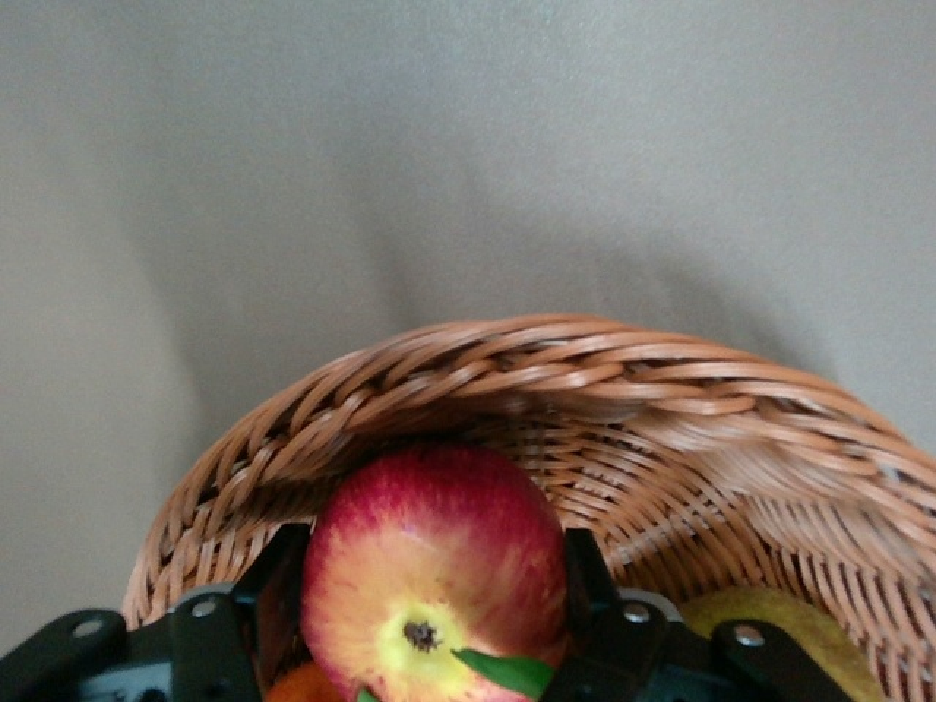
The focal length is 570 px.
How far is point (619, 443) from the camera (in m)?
0.168
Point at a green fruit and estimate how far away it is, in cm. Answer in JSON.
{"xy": [816, 632], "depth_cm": 15.1}
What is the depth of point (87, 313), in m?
0.197
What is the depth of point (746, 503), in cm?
16.2
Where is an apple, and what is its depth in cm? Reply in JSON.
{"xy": [436, 559], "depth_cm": 11.5}
